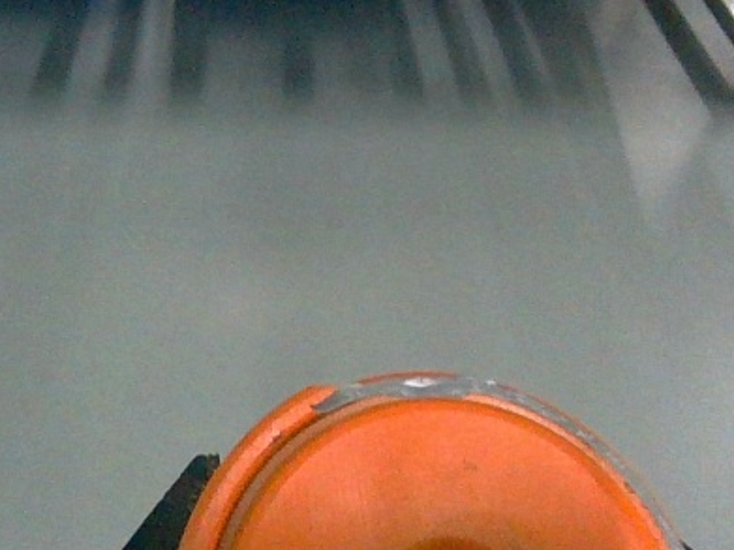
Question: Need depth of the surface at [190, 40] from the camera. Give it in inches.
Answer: approximately 47.2 in

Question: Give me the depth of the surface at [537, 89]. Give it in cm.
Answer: approximately 121.0 cm

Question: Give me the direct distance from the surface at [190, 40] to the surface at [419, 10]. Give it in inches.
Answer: approximately 15.7 in

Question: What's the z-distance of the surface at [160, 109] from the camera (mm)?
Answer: approximately 1073 mm

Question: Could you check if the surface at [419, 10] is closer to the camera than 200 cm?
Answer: yes

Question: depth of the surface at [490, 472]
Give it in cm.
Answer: approximately 6.6 cm

